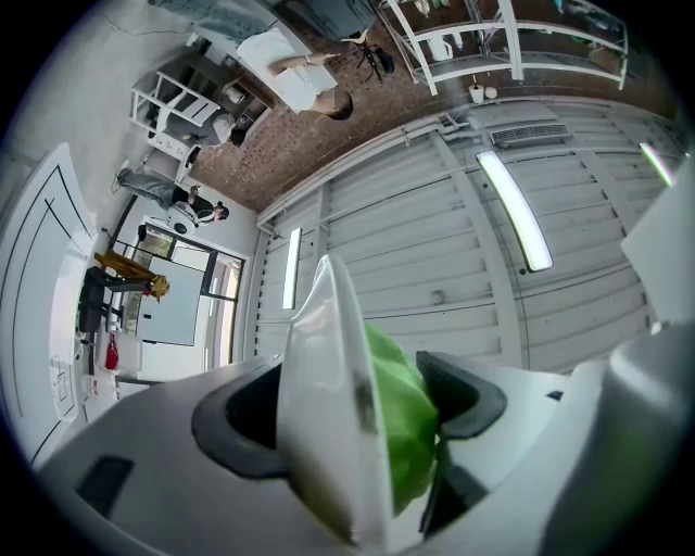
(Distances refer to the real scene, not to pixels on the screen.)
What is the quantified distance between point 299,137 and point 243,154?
3.293 feet

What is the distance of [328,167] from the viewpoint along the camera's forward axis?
2.315 metres

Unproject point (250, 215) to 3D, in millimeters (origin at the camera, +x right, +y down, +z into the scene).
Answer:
(-2300, -1417, 3294)

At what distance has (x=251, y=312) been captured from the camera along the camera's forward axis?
2.894m

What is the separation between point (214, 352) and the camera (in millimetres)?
2425

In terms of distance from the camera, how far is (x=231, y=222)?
114.34 inches

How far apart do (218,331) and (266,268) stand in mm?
1604

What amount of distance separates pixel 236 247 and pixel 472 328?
3990 mm

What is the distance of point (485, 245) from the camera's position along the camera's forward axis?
1174 mm

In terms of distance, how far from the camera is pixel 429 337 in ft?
4.451

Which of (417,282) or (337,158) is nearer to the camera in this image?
(417,282)

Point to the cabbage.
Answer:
(402, 418)

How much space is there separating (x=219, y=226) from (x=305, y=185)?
6.317 feet

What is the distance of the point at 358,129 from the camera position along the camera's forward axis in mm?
1868

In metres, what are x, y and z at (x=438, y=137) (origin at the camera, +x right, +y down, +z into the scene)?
(1.174, -1.874, 1.634)

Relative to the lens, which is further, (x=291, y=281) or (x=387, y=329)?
(x=291, y=281)

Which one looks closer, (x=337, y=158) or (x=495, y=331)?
(x=495, y=331)

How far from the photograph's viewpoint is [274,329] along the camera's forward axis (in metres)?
2.565
